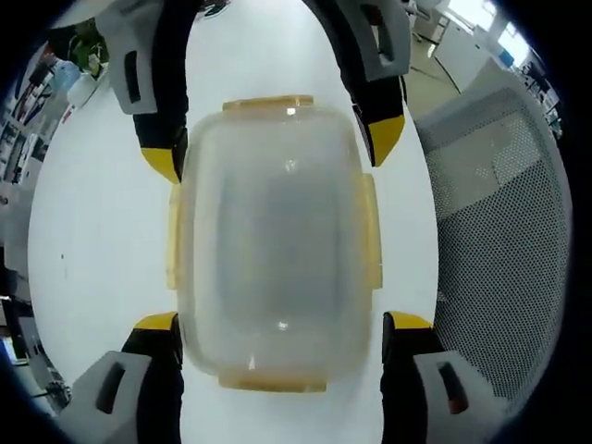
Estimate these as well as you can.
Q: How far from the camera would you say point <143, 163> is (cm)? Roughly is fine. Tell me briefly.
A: From where the picture was taken, point <143, 163> is about 19 centimetres away.
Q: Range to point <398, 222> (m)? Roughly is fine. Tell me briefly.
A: The camera sees point <398, 222> at a depth of 0.17 metres.
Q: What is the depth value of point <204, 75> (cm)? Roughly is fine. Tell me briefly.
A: Point <204, 75> lies at roughly 21 centimetres from the camera.
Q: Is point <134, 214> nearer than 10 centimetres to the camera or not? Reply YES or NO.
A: NO
